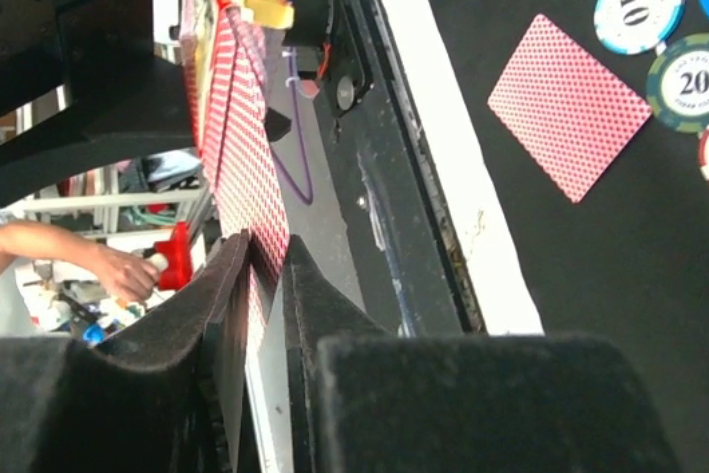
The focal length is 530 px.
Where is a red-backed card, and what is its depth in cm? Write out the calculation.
Location: (559, 101)
Edge pixels: (525, 148), (597, 61)
Size in pixels = sqrt((597 - 525)**2 + (148 - 61)**2) = 113 px
Actual size ~ 6.1 cm
Distance from the camera = focal length * actual size / size in pixels = 530 * 6.1 / 113 = 28.6 cm
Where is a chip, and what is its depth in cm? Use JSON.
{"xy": [640, 4], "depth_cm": 23.4}
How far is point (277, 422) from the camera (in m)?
0.737
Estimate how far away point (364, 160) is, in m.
0.474
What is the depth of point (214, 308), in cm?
9.1
